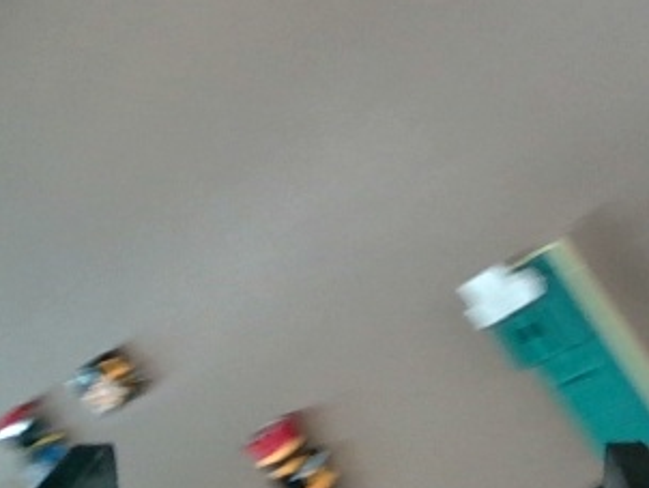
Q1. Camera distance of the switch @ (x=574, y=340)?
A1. approx. 43.0 centimeters

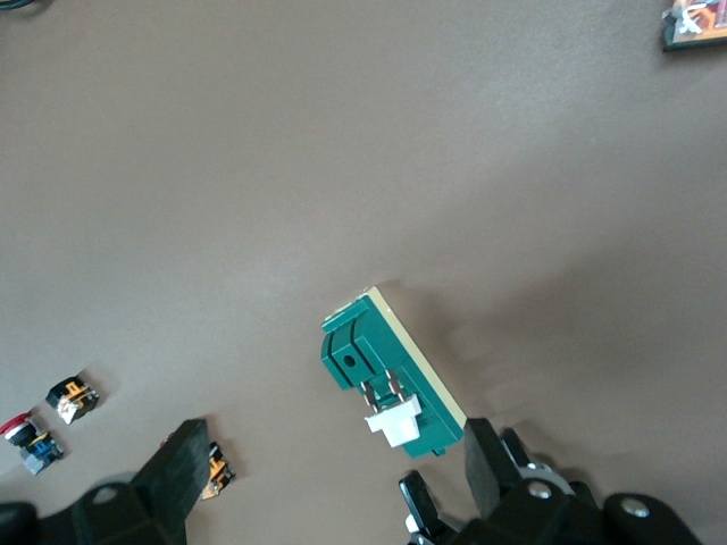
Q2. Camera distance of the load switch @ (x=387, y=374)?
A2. approx. 29.1 centimeters

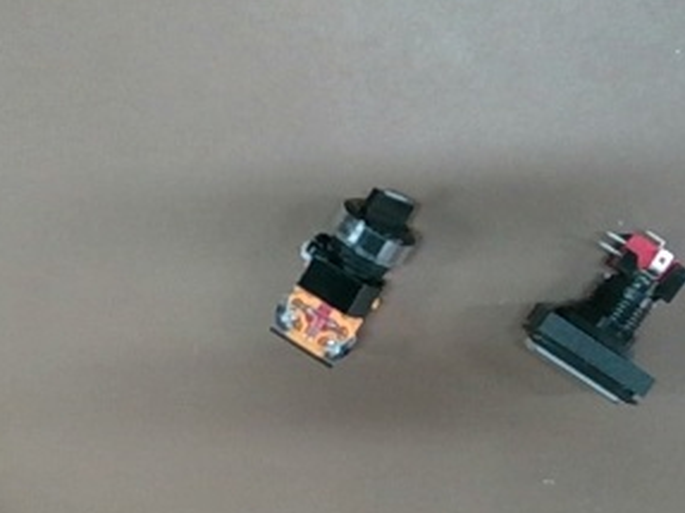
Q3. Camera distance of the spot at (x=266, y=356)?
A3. approx. 43.6 centimeters

